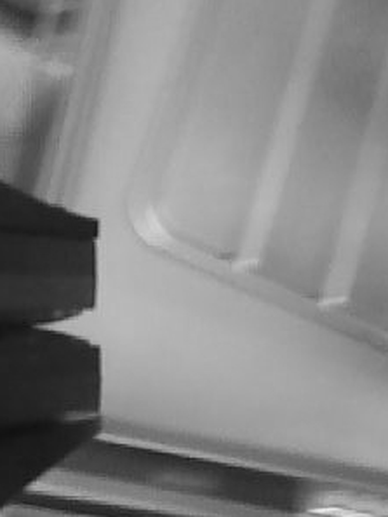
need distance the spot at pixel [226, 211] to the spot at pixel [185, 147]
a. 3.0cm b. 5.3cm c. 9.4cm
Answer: a
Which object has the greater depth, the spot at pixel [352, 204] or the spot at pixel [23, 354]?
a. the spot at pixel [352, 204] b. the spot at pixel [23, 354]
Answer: a
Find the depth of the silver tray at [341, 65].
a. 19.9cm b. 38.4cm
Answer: b
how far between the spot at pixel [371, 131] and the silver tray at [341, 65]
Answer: 3.2cm
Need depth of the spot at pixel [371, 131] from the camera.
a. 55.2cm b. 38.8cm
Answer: b
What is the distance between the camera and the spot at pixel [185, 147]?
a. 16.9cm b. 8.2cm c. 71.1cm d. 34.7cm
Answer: d
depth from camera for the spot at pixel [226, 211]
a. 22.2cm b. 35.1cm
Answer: b
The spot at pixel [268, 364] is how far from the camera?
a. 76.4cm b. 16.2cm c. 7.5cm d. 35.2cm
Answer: d
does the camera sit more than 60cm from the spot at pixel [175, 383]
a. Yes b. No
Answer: b
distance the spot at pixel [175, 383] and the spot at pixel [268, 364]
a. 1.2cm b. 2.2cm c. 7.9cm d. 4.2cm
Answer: d
